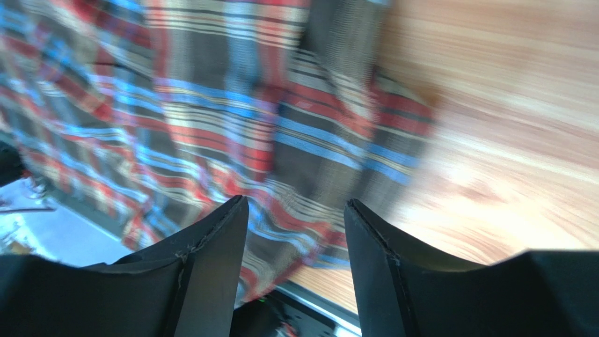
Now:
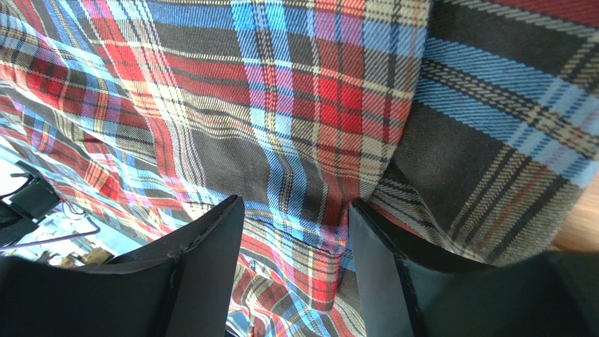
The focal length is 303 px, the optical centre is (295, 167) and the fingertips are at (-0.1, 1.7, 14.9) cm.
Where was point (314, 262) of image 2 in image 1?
[257, 133]
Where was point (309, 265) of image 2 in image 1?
[253, 137]
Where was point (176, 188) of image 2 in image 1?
[164, 89]
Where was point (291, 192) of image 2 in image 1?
[243, 73]
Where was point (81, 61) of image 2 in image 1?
out of view
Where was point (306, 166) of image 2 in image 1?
[254, 52]
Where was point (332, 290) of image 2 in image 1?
[271, 160]
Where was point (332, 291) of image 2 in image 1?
[271, 161]
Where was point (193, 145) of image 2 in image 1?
[187, 45]
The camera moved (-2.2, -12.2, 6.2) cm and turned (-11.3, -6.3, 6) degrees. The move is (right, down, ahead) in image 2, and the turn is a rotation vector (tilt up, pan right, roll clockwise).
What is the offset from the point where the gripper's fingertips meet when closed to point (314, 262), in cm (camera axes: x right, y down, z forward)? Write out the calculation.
In image 1: (257, 133)
Lens distortion: small
Corrected for the turn = (257, 133) rotated by (11.3, 6.3, -6) degrees = (283, 74)
Shift in y = 74 − 262 = -188 px
Pixels from centre = 74 − 167 = -93 px
Depth = (focal length × move down − pixels from centre × move ahead) ÷ shift = (303 × (-12.2) − (-93) × 6.2) ÷ (-188) = (-3696.6 − (-576.6)) ÷ (-188) = -3120 ÷ (-188) = 16.6 cm
Right of the camera = (x − centre x) × depth ÷ focal length = (314 − 295) × 16.6 ÷ 303 = 1.0 cm
Down from the camera = (y − centre y) × depth ÷ focal length = (262 − 167) × 16.6 ÷ 303 = 5.2 cm
Offset = (right, down, depth) − fingertips = (1.0, 5.2, 16.6) − (-0.1, 1.7, 14.9) = (1.1, 3.5, 1.7) cm
Would the fingertips close on that exact spot? no
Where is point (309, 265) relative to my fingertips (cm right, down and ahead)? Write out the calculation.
In image 1: (253, 137)
Lens distortion: small
Corrected for the turn = (253, 137) rotated by (11.3, 6.3, -6) degrees = (279, 78)
Shift in y = 78 − 265 = -187 px
Pixels from centre = 78 − 167 = -89 px
Depth = (focal length × move down − pixels from centre × move ahead) ÷ shift = (303 × (-12.2) − (-89) × 6.2) ÷ (-187) = (-3696.6 − (-551.8)) ÷ (-187) = -3144.8 ÷ (-187) = 16.8 cm
Right of the camera = (x − centre x) × depth ÷ focal length = (309 − 295) × 16.8 ÷ 303 = 0.8 cm
Down from the camera = (y − centre y) × depth ÷ focal length = (265 − 167) × 16.8 ÷ 303 = 5.4 cm
Offset = (right, down, depth) − fingertips = (0.8, 5.4, 16.8) − (-0.1, 1.7, 14.9) = (0.9, 3.7, 1.9) cm
Would the fingertips close on that exact spot? no
